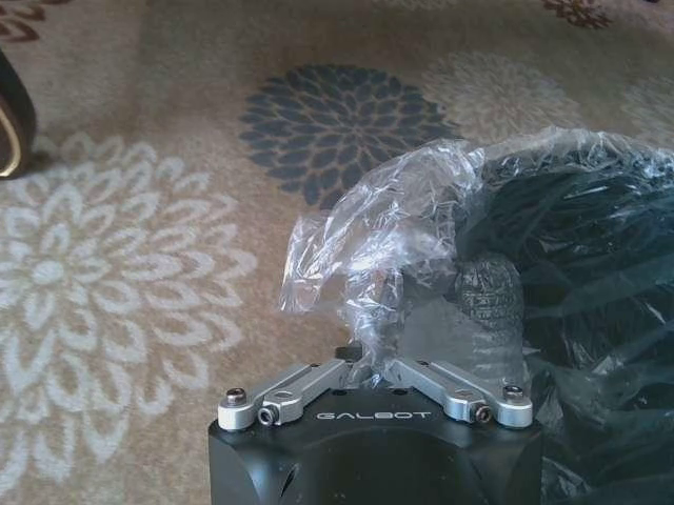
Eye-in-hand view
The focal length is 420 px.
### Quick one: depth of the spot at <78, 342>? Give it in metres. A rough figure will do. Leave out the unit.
0.43

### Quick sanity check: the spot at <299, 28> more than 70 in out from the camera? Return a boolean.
false

